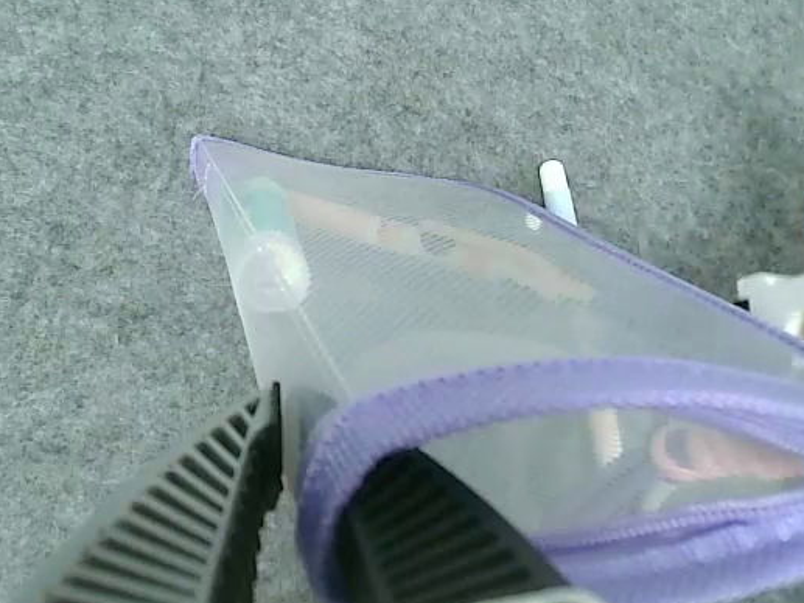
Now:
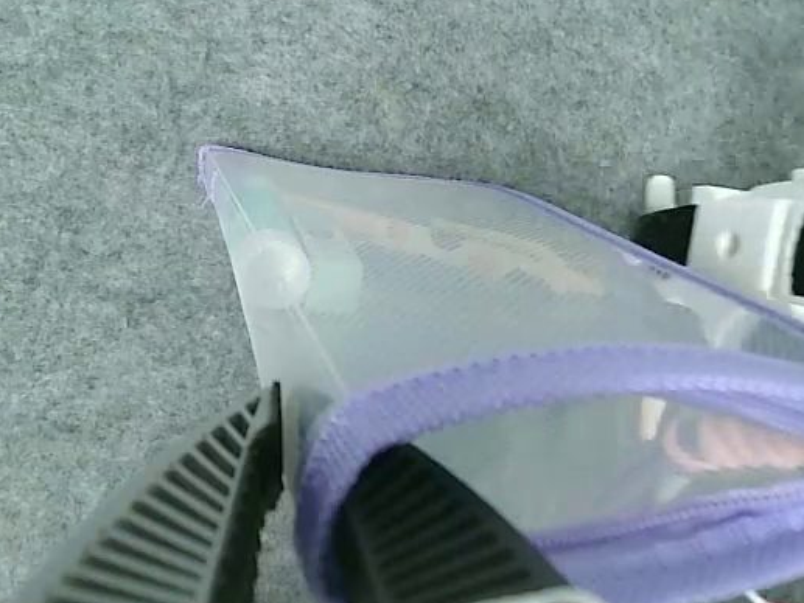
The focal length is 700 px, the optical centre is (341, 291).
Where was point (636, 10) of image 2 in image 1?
[613, 41]
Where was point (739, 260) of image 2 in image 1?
moved
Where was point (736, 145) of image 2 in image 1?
[716, 168]
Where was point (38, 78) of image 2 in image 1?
[32, 95]
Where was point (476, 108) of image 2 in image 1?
[465, 130]
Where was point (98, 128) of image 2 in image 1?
[92, 144]
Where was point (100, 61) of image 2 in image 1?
[95, 80]
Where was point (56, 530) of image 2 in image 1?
[39, 560]
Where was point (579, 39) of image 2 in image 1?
[561, 68]
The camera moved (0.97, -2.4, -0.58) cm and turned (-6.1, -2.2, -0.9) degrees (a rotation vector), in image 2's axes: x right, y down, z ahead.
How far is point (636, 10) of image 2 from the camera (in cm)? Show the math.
In image 1: (613, 41)
Lens distortion: small
With the camera's turn undone = (613, 41) rotated by (6.1, 2.2, 0.9) degrees = (663, -47)
Parallax in y = -47 - 10 = -57 px
Pixels from centre = -47 - 291 = -338 px
Depth = (focal length * move down - pixels from centre * move ahead) / parallax = (700 * (-2.4) - (-338) * (-0.58)) / (-57) = (-1680 - 196.04) / (-57) = -1876.04 / (-57) = 32.9 cm
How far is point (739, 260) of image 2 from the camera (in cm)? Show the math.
In image 1: it moved, so can't triangulate
Depth by eye: about 23.9 cm
